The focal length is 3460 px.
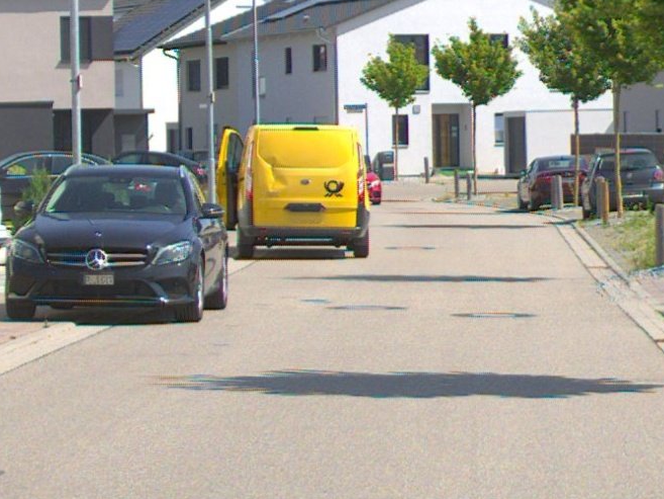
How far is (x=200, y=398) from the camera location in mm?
21568

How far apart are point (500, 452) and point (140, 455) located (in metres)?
1.85

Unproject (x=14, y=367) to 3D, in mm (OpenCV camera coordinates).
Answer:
(-2256, 833, 24709)

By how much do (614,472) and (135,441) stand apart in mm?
2849

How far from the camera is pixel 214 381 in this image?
23.5 metres

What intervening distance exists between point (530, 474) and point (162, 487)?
5.99 feet

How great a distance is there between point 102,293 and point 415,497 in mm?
16351

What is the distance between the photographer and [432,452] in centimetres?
1785

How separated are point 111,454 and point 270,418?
92.2 inches

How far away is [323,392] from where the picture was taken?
880 inches

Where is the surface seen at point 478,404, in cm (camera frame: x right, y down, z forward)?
(90, 94, 2124)

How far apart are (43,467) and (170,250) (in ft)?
47.9

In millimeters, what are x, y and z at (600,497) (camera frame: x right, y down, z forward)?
(1209, 1106, 15572)

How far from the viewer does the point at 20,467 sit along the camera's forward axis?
1707cm

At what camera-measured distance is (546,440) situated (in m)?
18.5

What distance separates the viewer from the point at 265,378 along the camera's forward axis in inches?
933

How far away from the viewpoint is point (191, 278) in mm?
31755

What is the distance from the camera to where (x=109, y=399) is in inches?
849
